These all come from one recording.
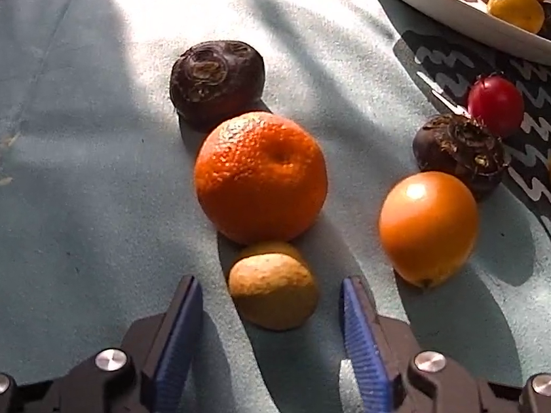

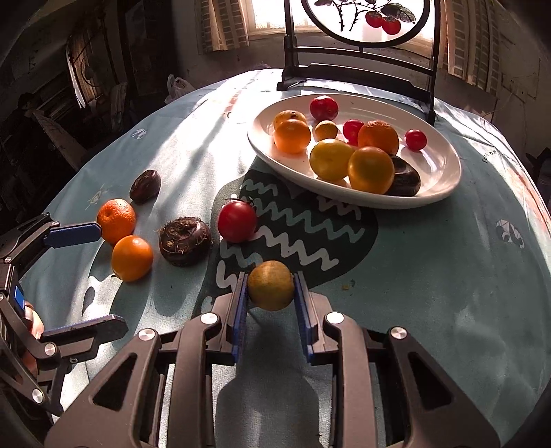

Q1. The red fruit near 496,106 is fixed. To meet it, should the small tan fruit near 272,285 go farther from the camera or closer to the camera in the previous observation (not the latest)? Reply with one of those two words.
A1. Farther

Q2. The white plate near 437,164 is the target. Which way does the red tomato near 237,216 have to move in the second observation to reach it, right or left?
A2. Right

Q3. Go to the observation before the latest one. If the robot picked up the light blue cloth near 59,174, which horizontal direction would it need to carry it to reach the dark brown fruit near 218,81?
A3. Right

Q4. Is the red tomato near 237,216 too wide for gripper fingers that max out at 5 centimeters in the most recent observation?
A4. No

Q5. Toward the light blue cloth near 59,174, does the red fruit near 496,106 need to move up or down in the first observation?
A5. Down

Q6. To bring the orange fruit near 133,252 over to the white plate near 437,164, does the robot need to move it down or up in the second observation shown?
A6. Up

